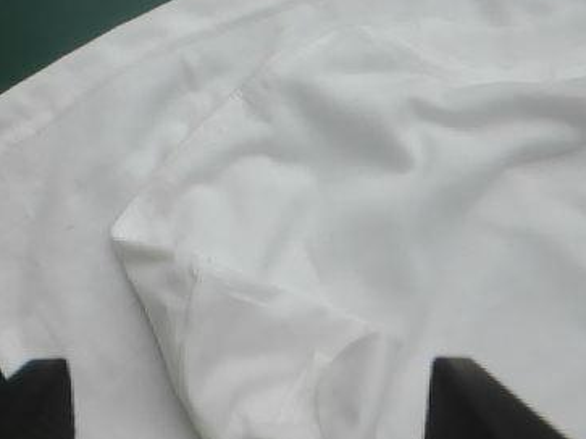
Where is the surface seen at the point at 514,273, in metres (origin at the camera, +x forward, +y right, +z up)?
(0.329, 0.089, -0.022)

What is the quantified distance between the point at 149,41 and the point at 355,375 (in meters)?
0.163

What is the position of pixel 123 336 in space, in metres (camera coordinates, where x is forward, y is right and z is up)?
(0.311, -0.067, -0.046)

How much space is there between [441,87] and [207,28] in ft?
0.338

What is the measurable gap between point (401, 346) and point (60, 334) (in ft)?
0.439

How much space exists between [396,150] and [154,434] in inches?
5.91

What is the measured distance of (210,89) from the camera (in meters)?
0.336

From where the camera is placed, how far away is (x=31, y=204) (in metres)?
0.319

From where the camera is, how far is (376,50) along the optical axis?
0.344 metres

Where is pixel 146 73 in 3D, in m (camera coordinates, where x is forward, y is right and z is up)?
(0.334, -0.062, 0.062)

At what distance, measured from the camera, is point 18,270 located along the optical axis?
313 mm

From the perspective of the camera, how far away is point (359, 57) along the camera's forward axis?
34.2cm

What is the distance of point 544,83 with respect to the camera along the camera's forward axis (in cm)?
34.7

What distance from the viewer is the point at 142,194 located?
1.059 feet

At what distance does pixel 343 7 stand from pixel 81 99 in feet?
0.391

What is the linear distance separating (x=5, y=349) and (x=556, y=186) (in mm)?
232

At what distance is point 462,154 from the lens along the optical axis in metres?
0.337

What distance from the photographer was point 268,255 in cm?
32.2
